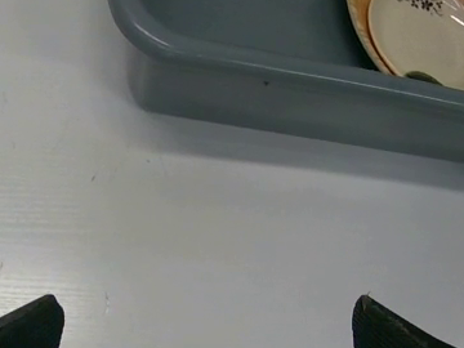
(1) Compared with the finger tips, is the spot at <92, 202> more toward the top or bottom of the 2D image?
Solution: top
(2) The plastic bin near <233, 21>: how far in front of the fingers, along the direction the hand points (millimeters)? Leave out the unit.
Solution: 405
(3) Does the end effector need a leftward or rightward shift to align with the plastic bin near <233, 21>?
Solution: right
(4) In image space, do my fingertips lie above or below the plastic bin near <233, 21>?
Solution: below
